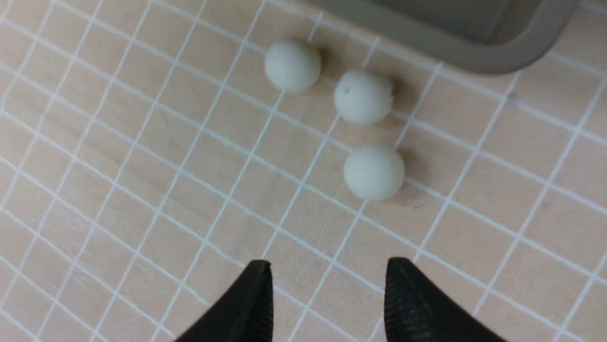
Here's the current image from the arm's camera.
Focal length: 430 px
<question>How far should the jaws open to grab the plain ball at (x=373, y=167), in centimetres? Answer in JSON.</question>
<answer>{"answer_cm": 3.9}</answer>
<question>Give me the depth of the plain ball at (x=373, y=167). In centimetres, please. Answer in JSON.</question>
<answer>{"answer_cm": 27.0}</answer>
